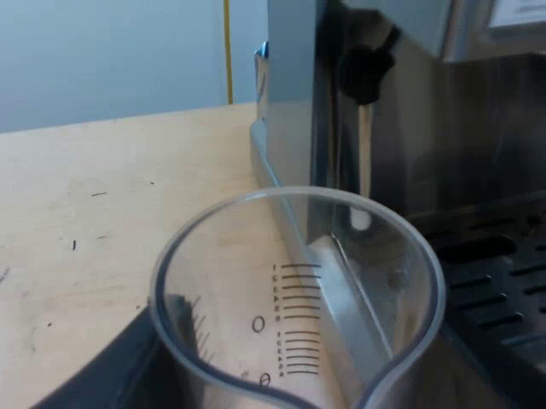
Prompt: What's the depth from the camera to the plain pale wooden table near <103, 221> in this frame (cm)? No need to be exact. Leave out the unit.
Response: 45

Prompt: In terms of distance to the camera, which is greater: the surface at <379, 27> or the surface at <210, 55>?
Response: surface at <210, 55>

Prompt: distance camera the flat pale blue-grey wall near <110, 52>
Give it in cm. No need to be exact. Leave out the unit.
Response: 89

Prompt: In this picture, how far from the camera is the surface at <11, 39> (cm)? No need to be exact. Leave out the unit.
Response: 84

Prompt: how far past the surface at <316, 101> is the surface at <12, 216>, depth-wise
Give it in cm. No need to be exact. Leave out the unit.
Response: 16

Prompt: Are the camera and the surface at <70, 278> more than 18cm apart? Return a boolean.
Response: True

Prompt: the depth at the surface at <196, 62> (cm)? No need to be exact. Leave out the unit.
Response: 95

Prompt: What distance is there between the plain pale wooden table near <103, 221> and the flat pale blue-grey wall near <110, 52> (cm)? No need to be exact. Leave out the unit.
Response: 55

